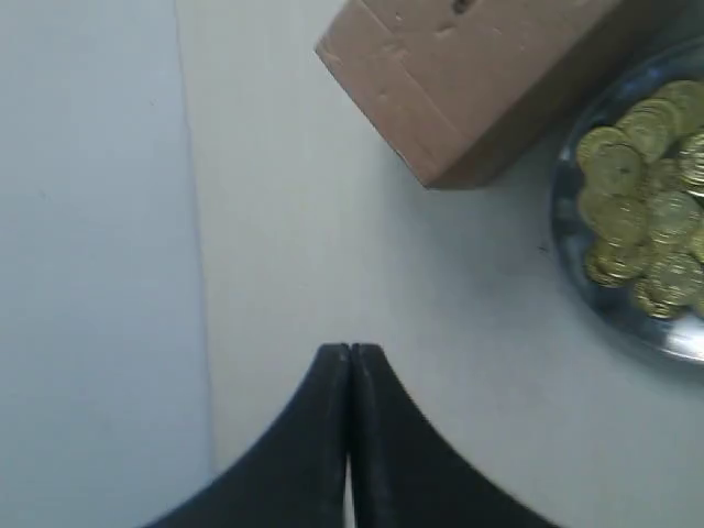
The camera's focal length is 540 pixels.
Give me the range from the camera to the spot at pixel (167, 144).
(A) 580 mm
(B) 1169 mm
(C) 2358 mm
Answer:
A
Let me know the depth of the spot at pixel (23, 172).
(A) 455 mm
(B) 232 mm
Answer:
A
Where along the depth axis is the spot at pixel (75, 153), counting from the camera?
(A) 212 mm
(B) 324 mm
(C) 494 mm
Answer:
C
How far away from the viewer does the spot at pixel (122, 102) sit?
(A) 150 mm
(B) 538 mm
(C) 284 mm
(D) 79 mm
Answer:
B
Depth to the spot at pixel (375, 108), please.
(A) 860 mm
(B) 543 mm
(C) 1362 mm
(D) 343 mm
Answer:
D
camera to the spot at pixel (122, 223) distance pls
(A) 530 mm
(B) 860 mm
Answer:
A
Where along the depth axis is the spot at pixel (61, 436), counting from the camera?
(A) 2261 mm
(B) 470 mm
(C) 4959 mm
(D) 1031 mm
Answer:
B
